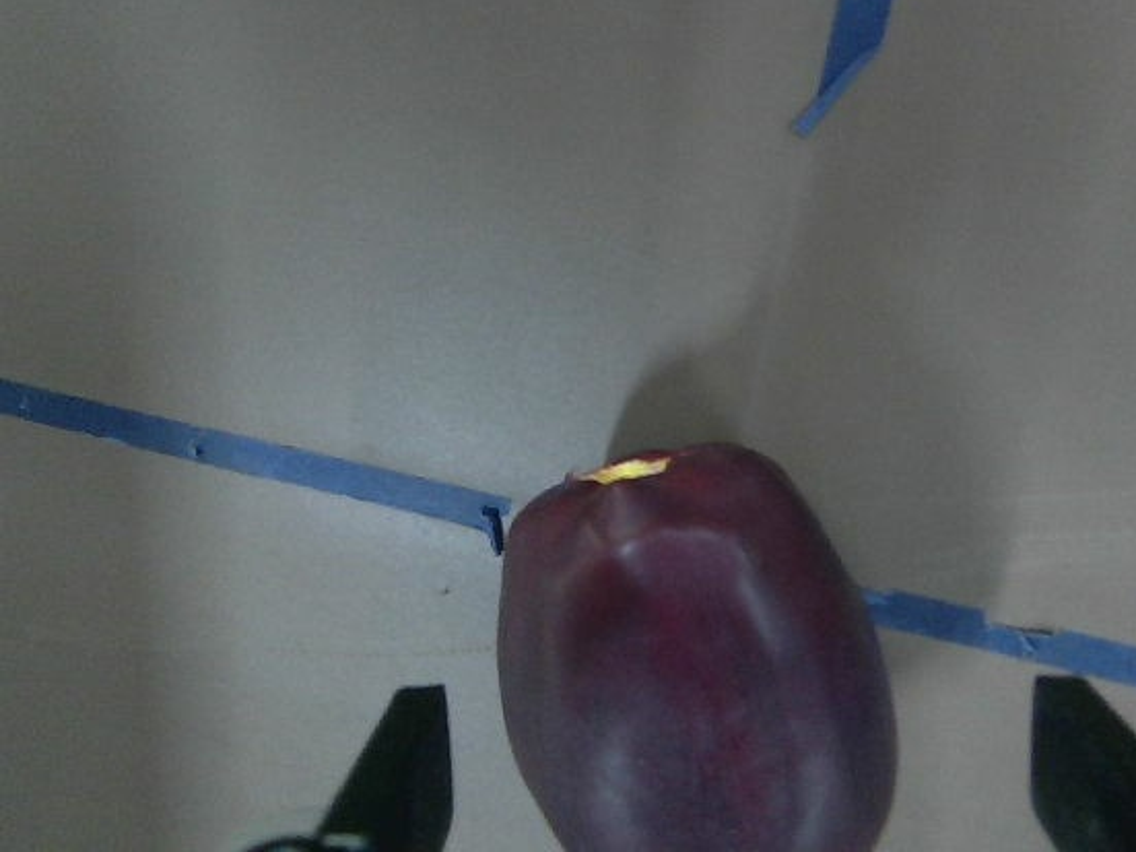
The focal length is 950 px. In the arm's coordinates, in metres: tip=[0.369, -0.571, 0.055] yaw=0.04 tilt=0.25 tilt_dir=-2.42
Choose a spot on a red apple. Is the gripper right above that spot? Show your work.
Red apple: at (693, 681)
Going straight down, the gripper lands at: (736, 708)
Offset right in the picture ≈ -0.007 m
Offset up in the picture ≈ 0.006 m
Picture right, in the arm's axes = (cos(yaw), sin(yaw)) = (cos(0.04), sin(0.04)) = (0.999, 0.040)
Picture up, in the arm's axes = (-sin(yaw), cos(yaw)) = (-0.040, 0.999)
Move = offset right × picture right + offset up × picture up = -0.007 × (0.999, 0.040) + 0.006 × (-0.040, 0.999) = (-0.007, 0.006) m
Goal = tip + move = (0.369, -0.571) + (-0.007, 0.006) = (0.362, -0.565) m
Length of the move = √((-0.007)² + 0.006²) = 0.009 m
Lined up (within 0.02 m)? 0.009 < 0.02, so yes
